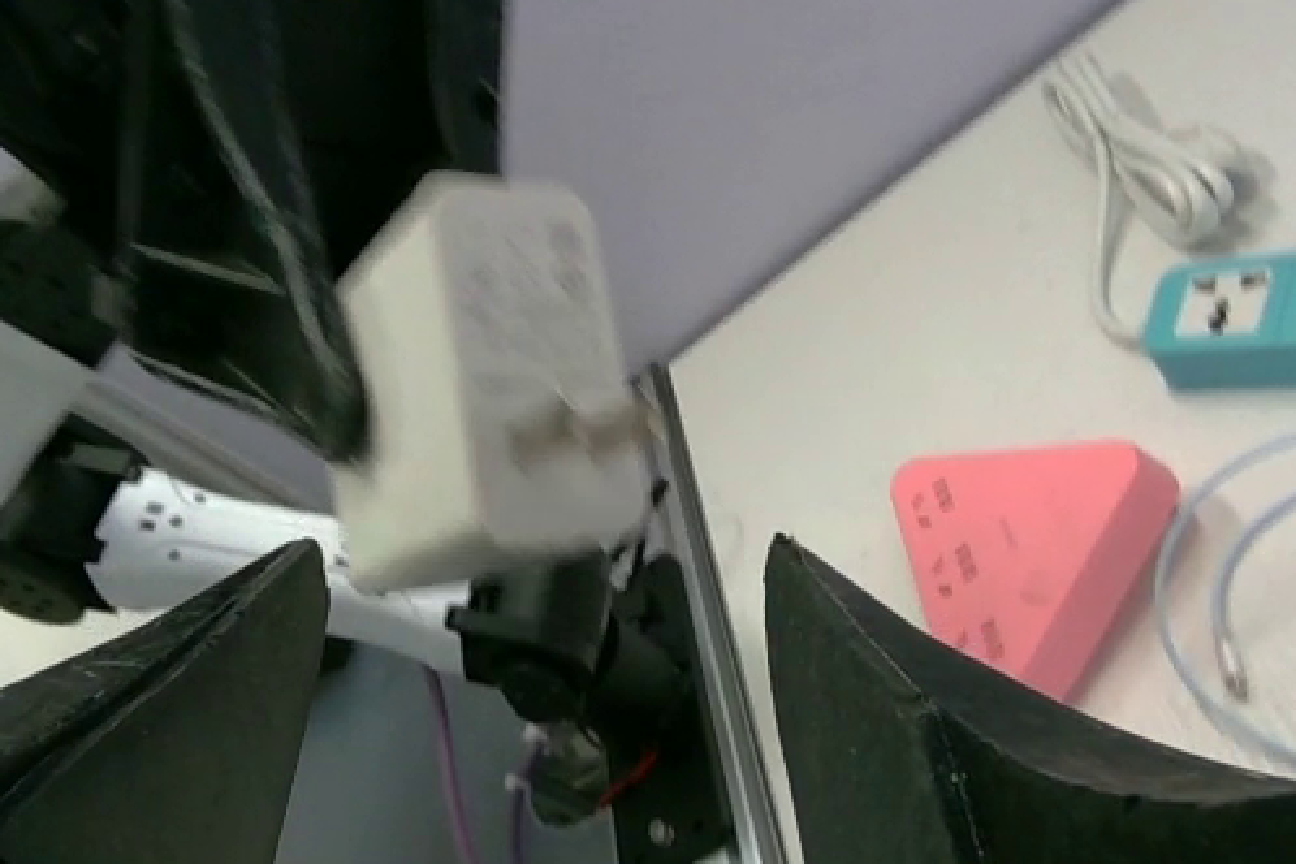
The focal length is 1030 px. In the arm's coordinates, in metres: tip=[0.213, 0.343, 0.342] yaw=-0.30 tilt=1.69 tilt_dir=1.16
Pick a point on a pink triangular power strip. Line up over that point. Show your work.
Pink triangular power strip: at (1029, 542)
Spot straight below the gripper: (541, 561)
Offset right in the image: about -0.001 m
Offset up in the image: about 0.205 m
Image right, in the arm's axes = (cos(yaw), sin(yaw)) = (cos(-0.30), sin(-0.30)) = (0.955, -0.296)
Image up, in the arm's axes = (-sin(yaw), cos(yaw)) = (0.296, 0.955)
Move = offset right * image right + offset up * image up = -0.001 * (0.955, -0.296) + 0.205 * (0.296, 0.955) = (0.060, 0.196) m
New position = tip + move = (0.213, 0.343) + (0.060, 0.196) = (0.273, 0.539) m
Distance to move = sqrt(0.060^2 + 0.196^2) = 0.205 m
Lined up before moving (within 0.02 m)? 0.205 >= 0.02, so no
